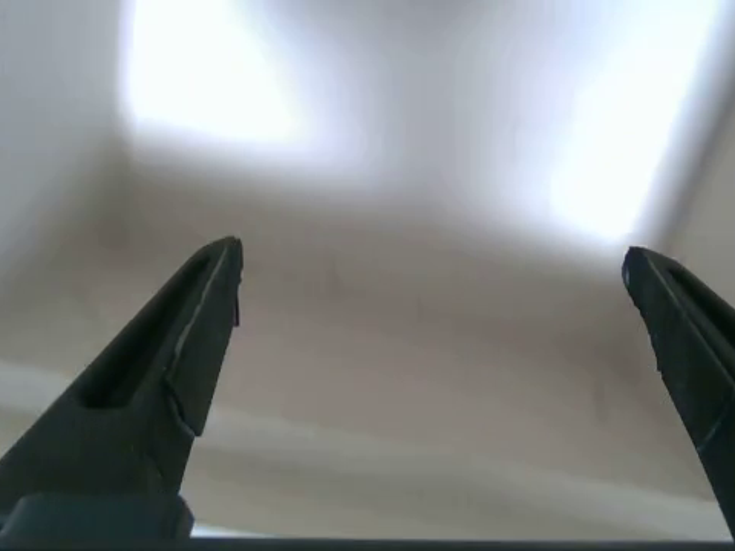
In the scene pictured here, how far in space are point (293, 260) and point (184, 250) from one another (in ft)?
0.215

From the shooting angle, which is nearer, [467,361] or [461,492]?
[461,492]

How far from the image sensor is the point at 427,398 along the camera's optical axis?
246 millimetres

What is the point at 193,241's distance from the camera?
316 millimetres

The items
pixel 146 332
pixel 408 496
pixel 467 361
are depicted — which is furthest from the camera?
pixel 467 361

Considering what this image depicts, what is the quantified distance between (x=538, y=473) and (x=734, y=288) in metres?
0.133

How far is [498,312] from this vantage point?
33.3 cm

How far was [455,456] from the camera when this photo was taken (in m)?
0.215

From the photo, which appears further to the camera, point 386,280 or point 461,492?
point 386,280

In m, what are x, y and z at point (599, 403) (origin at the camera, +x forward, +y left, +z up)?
(0.262, -0.126, -0.069)

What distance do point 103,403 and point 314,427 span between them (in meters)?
0.140

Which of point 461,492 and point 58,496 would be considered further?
point 461,492

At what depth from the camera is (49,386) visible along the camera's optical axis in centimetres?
19.7

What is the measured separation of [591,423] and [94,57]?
11.96 inches

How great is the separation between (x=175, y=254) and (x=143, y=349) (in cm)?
22.9

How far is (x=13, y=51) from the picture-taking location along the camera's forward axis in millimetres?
195

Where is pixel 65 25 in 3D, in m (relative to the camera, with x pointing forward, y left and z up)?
(0.220, 0.128, 0.107)

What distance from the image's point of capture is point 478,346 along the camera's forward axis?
29.1 centimetres

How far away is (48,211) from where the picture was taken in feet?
0.780

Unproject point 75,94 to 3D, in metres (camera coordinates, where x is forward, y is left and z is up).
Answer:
(0.240, 0.135, 0.084)

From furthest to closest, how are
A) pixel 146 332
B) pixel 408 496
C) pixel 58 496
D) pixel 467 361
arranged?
1. pixel 467 361
2. pixel 408 496
3. pixel 146 332
4. pixel 58 496

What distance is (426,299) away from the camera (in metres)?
0.331

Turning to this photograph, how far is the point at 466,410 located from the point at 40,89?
234 mm
